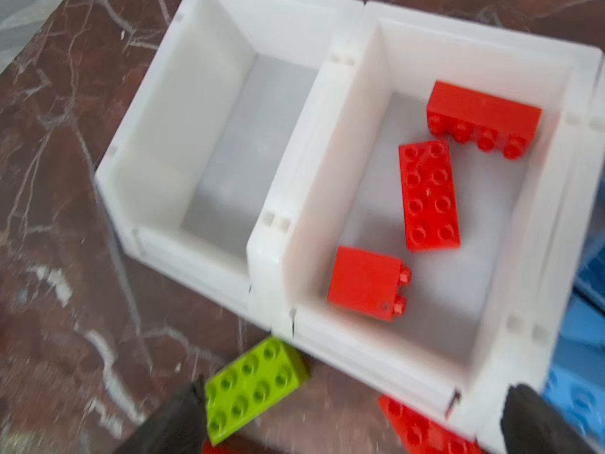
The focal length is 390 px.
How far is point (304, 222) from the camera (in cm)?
20.1
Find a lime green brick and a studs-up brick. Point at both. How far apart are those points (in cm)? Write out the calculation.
Lime green brick: pixel (254, 383), depth ≈ 23.7 cm
Studs-up brick: pixel (426, 157), depth ≈ 24.5 cm
Gap across the image ≈ 16.7 cm
Depth gap = 24.5 − 23.7 = 0.8 cm
Total distance = √(gap across the image² + depth gap²) = √(16.7² + 0.8²) = 16.7 cm
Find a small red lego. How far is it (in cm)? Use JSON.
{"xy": [468, 114], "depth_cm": 23.4}
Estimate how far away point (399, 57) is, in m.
0.236
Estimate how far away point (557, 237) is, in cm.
16.2
